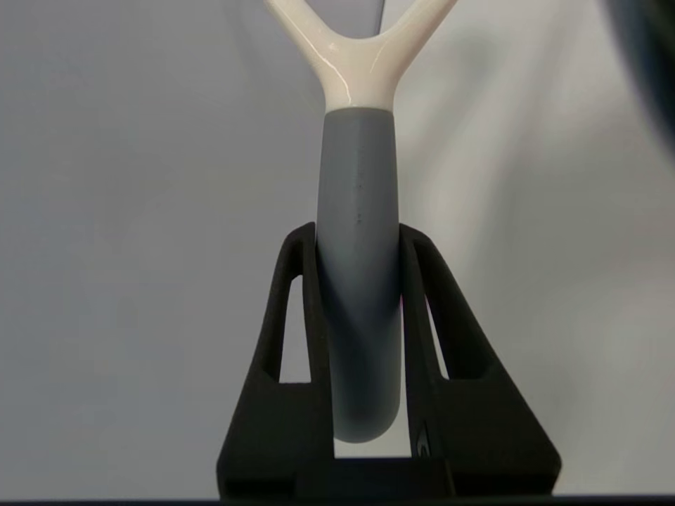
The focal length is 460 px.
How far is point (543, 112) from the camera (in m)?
0.172
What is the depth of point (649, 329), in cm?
15.9
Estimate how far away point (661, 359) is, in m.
0.157
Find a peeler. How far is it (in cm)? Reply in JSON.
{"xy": [358, 169], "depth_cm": 11.4}
